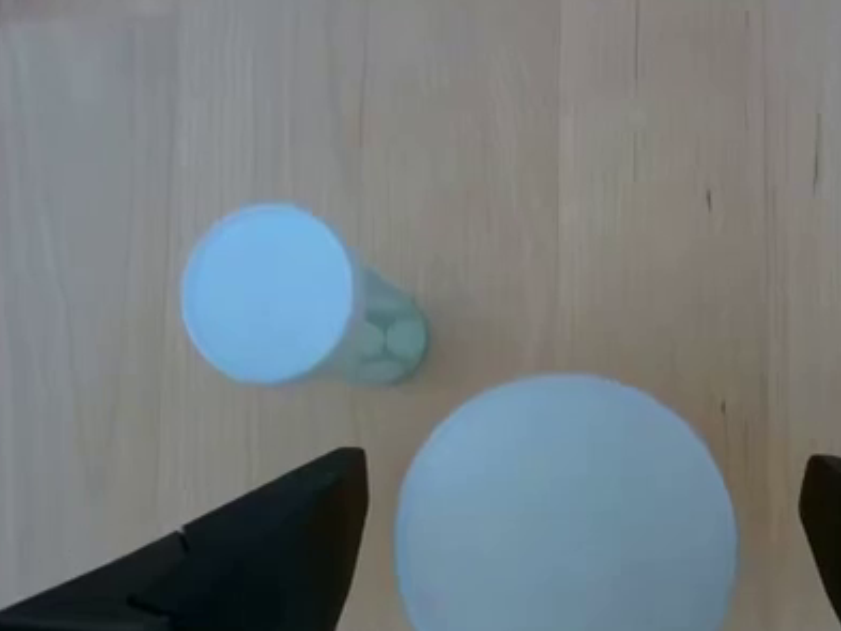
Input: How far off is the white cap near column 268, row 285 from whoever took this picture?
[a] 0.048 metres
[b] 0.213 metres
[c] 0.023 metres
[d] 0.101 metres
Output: [d]
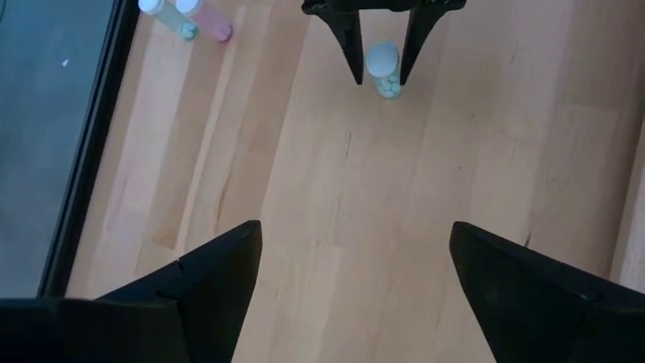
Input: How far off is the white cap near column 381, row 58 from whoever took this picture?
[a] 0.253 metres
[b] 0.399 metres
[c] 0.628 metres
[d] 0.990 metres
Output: [a]
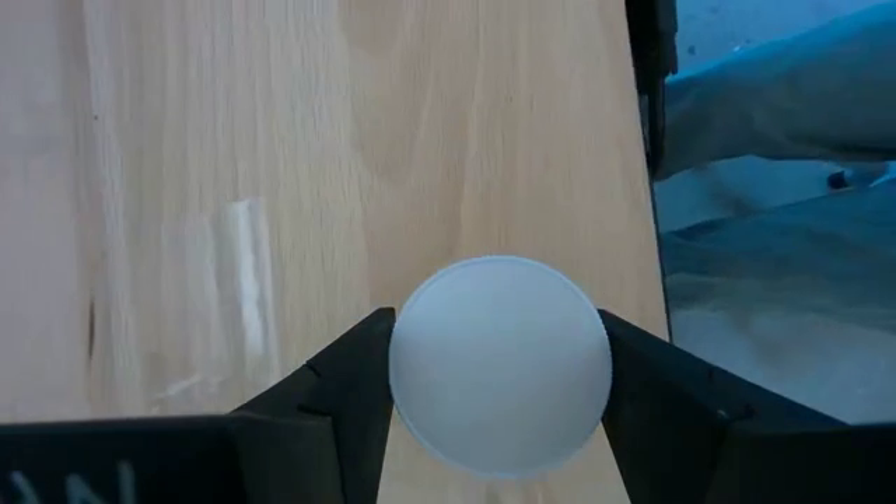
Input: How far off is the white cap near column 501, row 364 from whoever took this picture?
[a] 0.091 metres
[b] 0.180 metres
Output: [a]
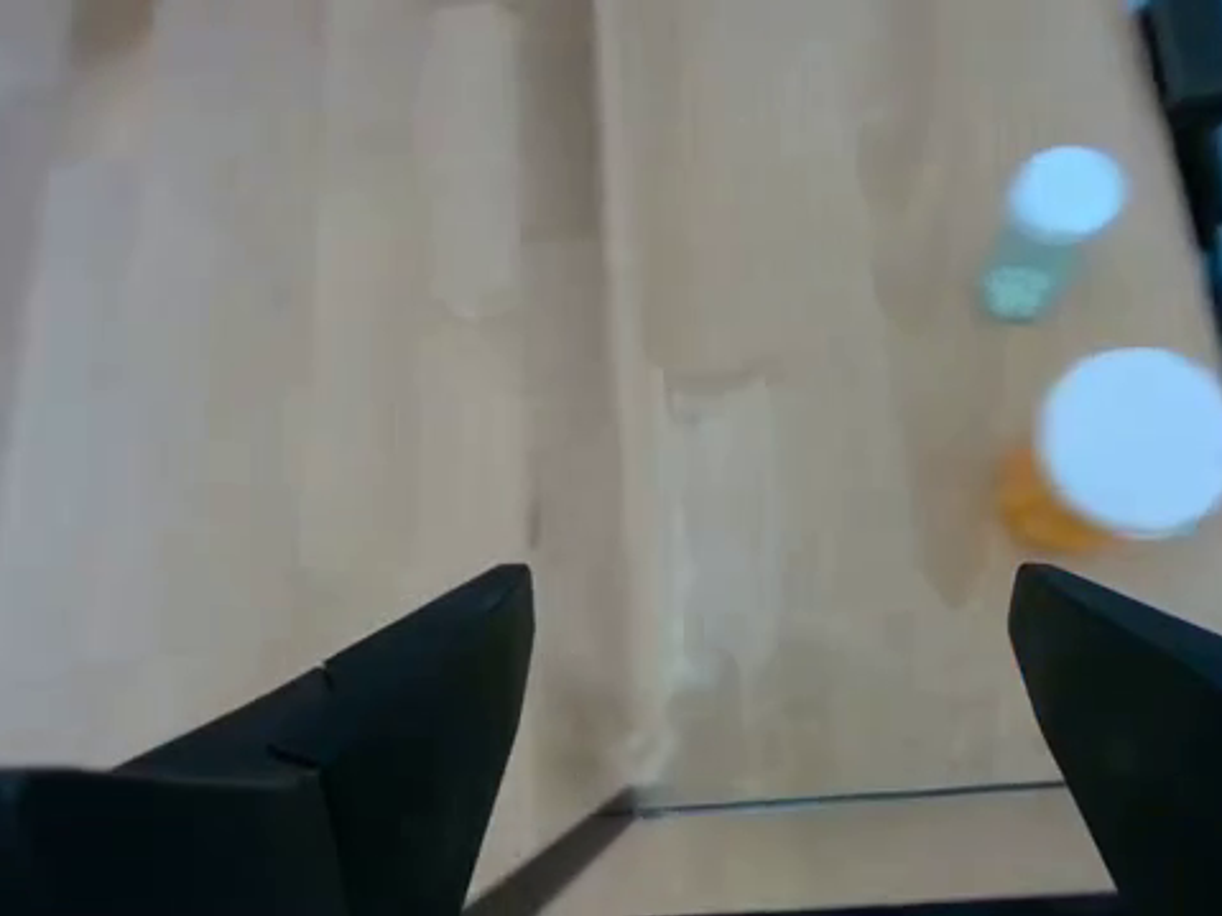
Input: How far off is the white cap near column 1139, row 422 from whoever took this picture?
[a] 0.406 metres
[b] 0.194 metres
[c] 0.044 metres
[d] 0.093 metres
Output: [b]
